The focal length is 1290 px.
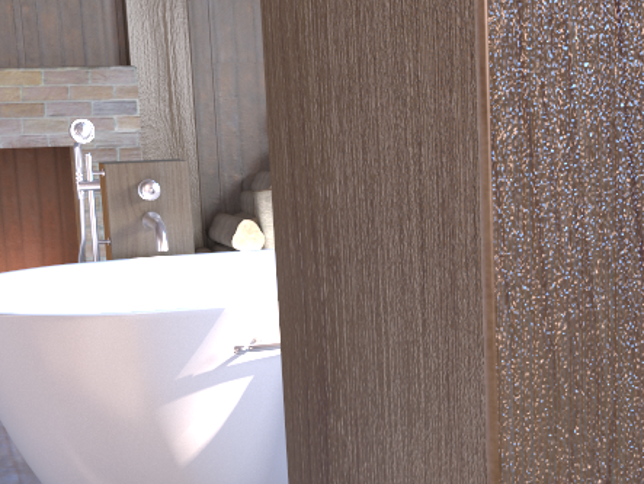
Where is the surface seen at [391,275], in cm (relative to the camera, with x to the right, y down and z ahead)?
(2, 1, 43)

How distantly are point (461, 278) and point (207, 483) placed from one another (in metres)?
2.99

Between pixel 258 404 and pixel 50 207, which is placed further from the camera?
pixel 50 207

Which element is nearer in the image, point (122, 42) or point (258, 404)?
point (258, 404)

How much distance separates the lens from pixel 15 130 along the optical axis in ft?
17.8

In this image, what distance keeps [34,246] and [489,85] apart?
21.9 feet

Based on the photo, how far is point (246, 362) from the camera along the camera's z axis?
10.4ft

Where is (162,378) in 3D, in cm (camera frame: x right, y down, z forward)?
(-38, 33, 315)

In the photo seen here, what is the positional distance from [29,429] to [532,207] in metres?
3.10

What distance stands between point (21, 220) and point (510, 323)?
666 centimetres

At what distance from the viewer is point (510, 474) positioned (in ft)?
1.16

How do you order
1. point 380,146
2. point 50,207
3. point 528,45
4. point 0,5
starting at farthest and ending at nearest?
point 50,207
point 0,5
point 380,146
point 528,45

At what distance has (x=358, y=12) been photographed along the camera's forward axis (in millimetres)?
441

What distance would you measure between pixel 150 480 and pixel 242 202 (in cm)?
272

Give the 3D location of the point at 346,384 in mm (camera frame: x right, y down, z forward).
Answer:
(9, 54, 490)

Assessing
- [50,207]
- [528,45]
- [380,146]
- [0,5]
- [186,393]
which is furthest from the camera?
[50,207]

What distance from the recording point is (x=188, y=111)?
5726 mm

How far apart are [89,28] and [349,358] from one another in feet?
17.6

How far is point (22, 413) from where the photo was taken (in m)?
3.29

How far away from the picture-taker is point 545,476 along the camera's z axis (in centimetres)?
36

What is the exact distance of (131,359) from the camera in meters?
3.12

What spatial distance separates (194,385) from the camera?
3167mm

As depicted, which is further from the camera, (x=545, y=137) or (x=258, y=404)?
(x=258, y=404)
